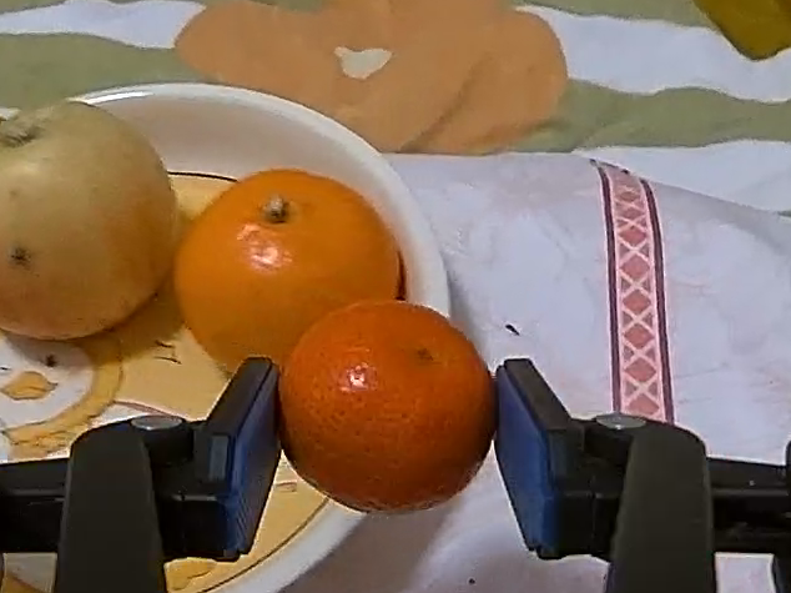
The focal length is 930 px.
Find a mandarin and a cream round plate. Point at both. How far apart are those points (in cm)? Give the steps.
Mandarin: at (383, 397), depth ≈ 12.4 cm
Cream round plate: at (30, 397), depth ≈ 26.3 cm
Difference across the image ≈ 11.3 cm
Depth difference = 26.3 − 12.4 = 13.9 cm
Straight-line distance = √(difference across the image² + depth difference²) = √(11.3² + 13.9²) = 17.9 cm
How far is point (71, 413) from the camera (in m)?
0.26
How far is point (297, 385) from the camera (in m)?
0.13
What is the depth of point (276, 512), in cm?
23.1
